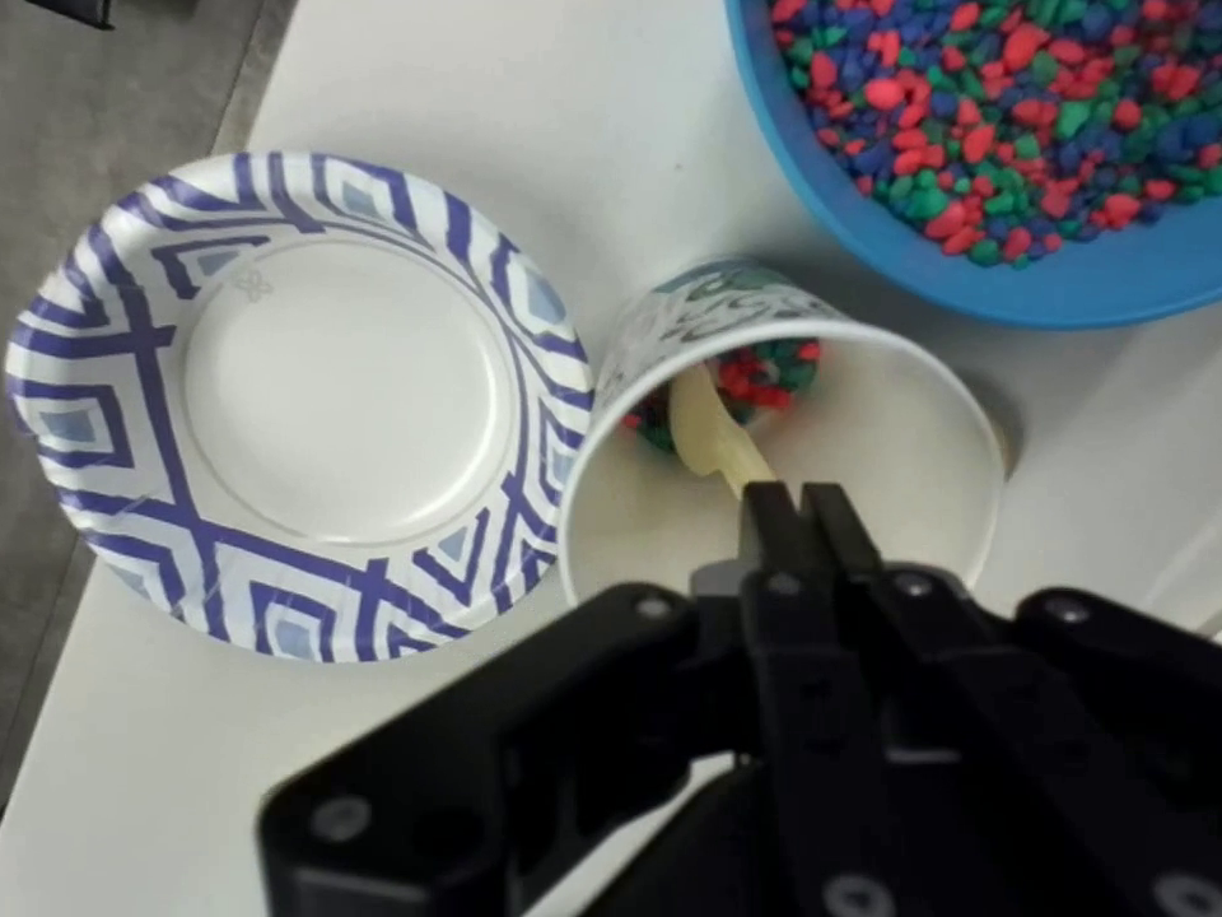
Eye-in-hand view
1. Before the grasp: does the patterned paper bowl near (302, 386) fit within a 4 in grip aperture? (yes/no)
no
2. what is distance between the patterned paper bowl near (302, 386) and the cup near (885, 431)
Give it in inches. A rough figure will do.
7 in
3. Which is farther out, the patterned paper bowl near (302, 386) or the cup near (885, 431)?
the patterned paper bowl
